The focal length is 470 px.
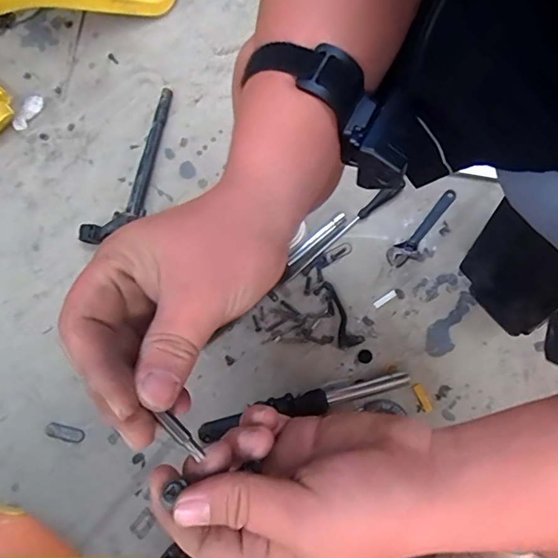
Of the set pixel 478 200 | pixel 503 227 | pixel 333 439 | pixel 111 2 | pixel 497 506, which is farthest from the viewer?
pixel 111 2

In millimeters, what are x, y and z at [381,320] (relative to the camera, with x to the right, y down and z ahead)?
(191, 78, 840)

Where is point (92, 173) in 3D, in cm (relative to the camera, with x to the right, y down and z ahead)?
(-37.7, -21.3, 104.7)

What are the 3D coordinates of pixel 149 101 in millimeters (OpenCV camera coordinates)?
(-267, -377, 1081)

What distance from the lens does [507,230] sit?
665mm

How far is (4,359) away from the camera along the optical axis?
91.7cm

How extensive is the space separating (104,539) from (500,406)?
704mm

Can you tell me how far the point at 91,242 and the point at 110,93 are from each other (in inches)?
14.49

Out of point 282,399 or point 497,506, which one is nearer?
point 497,506

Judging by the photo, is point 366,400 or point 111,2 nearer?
point 366,400

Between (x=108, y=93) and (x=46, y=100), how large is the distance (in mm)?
136

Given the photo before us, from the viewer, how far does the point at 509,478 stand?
199 mm

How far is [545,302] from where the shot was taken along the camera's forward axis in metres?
0.66

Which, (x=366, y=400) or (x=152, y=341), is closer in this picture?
(x=152, y=341)

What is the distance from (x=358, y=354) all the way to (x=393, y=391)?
3.53 inches

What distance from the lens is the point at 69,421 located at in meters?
0.87

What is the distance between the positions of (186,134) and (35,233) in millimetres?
361

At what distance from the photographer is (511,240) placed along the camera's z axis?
0.67 m

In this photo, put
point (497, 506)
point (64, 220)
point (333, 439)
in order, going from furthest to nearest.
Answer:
point (64, 220) → point (333, 439) → point (497, 506)

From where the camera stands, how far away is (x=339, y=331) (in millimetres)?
841

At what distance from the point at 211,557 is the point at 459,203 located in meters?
0.82

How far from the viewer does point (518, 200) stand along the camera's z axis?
52.8 cm

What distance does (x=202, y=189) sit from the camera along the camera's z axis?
1.00 metres
